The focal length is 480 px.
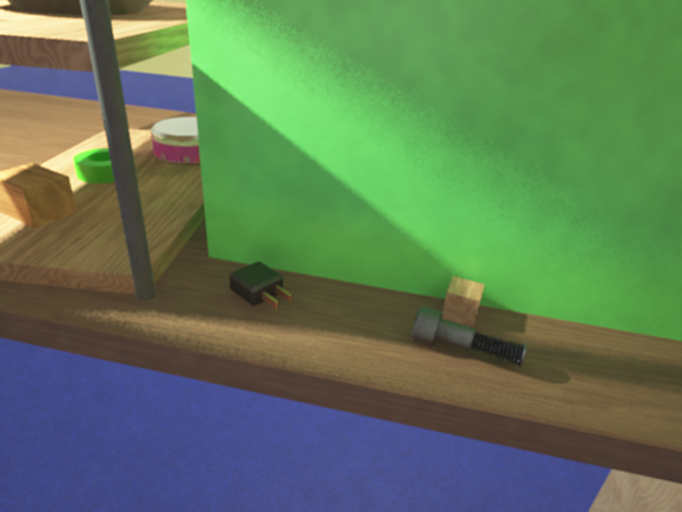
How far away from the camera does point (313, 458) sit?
1226 mm

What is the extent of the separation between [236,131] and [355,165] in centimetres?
9.2

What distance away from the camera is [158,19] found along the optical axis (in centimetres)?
39.4

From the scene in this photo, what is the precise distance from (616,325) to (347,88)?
26.6 centimetres

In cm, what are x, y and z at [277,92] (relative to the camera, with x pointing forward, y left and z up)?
(33.2, 4.4, 11.4)

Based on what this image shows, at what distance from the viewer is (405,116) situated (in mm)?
321

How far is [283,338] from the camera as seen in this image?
330mm

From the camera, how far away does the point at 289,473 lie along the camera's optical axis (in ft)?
3.889

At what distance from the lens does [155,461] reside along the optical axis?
3.904 feet

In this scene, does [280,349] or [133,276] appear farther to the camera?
[133,276]

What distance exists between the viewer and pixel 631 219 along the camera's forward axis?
321 mm

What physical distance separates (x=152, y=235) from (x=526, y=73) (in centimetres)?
31.2

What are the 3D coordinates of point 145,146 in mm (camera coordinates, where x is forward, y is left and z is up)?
(600, 245, 137)

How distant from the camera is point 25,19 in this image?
339 millimetres

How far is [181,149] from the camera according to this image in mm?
539

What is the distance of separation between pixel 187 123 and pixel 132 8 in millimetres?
177

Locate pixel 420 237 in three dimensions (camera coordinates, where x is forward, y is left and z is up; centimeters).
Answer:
(36.2, -6.0, 1.4)

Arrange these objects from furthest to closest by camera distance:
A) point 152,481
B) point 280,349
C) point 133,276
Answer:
point 152,481, point 133,276, point 280,349

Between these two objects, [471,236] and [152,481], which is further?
[152,481]

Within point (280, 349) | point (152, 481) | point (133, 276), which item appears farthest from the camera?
point (152, 481)

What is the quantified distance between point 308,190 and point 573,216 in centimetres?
18.9

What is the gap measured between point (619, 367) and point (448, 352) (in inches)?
4.61

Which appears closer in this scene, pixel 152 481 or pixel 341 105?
pixel 341 105
